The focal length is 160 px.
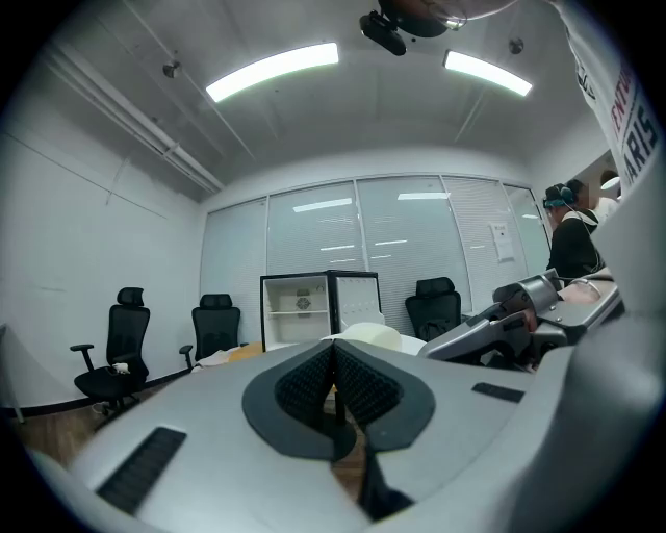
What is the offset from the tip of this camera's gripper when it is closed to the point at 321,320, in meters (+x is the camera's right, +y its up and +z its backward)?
(-0.086, -0.304, -0.860)

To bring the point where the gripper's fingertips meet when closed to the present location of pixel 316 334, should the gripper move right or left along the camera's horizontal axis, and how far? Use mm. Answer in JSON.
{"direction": "left", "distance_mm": 112}

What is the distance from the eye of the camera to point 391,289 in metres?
1.398

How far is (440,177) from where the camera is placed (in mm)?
1555

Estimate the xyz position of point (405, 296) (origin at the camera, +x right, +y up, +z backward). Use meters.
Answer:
(0.671, -0.297, -1.370)

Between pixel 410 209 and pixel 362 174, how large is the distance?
69.3cm

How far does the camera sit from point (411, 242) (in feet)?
4.798

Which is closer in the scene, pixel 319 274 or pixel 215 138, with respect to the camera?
pixel 319 274

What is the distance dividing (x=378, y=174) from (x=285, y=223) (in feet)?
3.997

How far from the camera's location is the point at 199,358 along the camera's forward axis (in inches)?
43.10

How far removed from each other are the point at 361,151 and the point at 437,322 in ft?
6.871

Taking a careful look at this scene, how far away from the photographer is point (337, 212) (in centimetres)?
163.7

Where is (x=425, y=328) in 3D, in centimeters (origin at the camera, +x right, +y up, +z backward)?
(73.1, -51.2, -109.5)

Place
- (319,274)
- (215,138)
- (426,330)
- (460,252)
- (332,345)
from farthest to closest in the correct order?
(215,138), (460,252), (426,330), (319,274), (332,345)

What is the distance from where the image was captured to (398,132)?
176.3 centimetres

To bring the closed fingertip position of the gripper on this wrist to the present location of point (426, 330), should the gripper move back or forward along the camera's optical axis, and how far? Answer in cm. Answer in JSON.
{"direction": "forward", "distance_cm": 97.2}

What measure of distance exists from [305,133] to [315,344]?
109.56 inches

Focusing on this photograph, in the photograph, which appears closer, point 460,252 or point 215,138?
point 460,252

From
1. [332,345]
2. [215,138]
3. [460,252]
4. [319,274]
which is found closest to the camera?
[332,345]

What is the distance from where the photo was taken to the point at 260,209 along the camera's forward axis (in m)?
1.789

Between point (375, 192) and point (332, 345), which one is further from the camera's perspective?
point (375, 192)

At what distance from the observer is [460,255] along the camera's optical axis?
1.364 metres

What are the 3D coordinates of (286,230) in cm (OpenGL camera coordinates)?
(-51.4, 37.4, -167.4)

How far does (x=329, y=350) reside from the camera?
3.80 inches

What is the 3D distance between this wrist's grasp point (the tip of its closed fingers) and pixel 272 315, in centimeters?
89.5

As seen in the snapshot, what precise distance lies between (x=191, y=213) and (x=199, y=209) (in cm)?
22.2

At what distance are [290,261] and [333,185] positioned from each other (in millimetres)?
1003
